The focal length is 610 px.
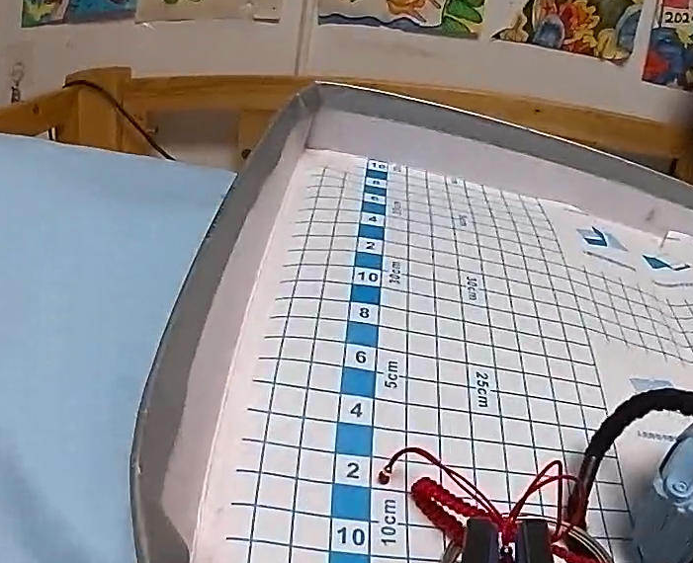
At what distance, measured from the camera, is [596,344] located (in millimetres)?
203

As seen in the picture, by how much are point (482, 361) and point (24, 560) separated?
0.14m

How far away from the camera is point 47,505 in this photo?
125mm

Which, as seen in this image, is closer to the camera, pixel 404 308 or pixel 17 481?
pixel 17 481

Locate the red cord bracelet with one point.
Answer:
(461, 509)

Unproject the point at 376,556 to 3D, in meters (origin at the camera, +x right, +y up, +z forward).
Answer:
(0.005, -0.061, 0.128)

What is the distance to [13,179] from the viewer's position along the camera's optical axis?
0.659ft

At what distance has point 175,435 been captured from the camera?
0.419ft

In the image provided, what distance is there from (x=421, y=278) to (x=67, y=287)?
12.0 cm

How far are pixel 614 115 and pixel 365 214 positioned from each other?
811mm

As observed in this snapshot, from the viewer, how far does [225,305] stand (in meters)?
0.17

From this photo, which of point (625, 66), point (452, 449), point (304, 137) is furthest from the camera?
point (625, 66)

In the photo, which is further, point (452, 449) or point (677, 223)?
point (677, 223)

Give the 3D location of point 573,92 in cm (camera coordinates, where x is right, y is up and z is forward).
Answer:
(35.4, 32.4, 92.6)

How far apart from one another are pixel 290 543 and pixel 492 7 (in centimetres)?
93.4

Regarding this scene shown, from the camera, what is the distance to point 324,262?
0.700 feet

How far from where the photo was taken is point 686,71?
884mm

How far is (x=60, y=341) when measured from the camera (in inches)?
6.18
